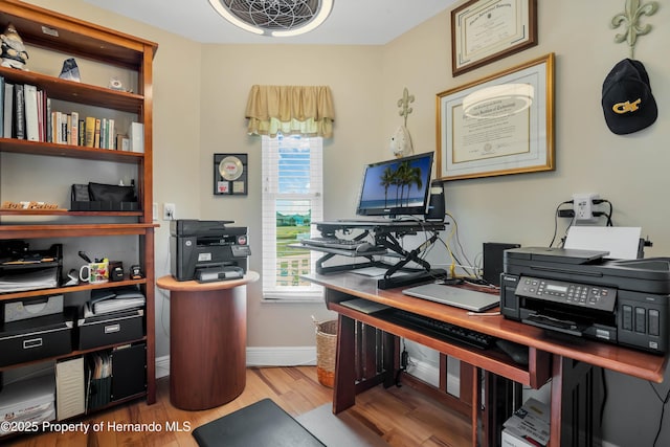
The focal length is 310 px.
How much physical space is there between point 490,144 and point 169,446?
7.95 ft

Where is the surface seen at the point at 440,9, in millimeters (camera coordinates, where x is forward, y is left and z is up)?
(2113, -711, 1442)

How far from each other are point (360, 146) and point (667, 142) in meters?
1.76

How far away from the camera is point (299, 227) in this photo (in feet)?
8.53

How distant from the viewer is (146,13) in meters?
2.16

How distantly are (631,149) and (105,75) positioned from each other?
3050mm

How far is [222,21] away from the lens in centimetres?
224

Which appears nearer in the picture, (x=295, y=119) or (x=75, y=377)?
(x=75, y=377)

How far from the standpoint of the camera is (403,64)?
240 centimetres

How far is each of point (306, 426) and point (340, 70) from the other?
2.54 meters

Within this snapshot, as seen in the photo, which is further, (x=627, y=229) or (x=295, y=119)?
(x=295, y=119)

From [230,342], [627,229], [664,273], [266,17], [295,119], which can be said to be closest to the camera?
[664,273]

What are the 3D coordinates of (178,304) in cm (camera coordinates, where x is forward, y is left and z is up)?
(195, 97, -50)

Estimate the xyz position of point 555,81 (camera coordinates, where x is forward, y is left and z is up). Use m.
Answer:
(1.59, -1.12, 0.72)

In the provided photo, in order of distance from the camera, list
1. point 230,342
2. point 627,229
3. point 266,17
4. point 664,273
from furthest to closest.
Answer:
point 230,342 → point 266,17 → point 627,229 → point 664,273

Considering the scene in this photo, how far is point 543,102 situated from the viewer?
1613mm

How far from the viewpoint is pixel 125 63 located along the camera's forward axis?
2.19 metres

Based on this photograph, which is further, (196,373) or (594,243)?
(196,373)

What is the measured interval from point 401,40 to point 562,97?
51.6 inches

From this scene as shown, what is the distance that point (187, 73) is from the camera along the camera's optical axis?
2.46m

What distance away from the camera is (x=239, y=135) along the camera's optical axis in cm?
253

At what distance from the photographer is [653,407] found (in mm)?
1332

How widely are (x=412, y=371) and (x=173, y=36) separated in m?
3.10
